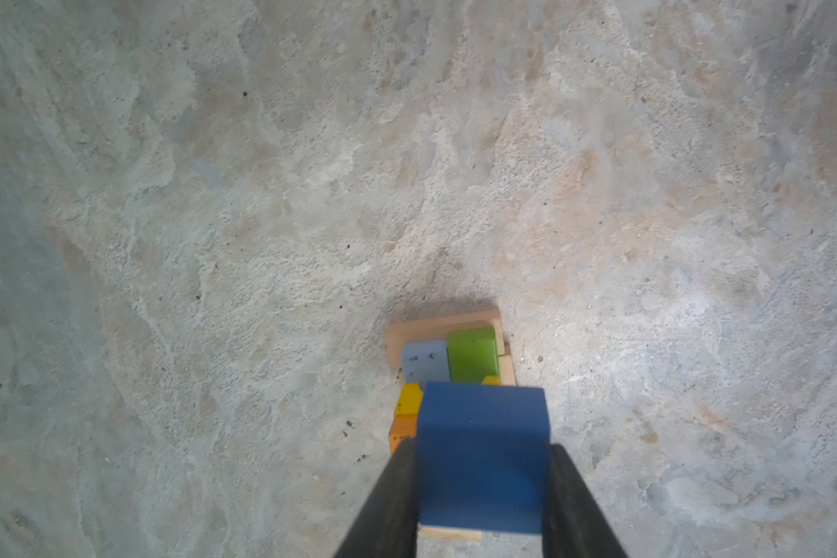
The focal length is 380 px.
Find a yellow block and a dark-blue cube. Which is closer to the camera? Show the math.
Yellow block: at (407, 408), depth ≈ 20.8 cm
Dark-blue cube: at (483, 426), depth ≈ 8.5 cm
Compare the depths: 8.5 < 20.8
Closer to the camera: dark-blue cube
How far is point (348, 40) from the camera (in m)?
0.23
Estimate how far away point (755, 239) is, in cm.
23.9
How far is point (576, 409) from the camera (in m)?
0.27
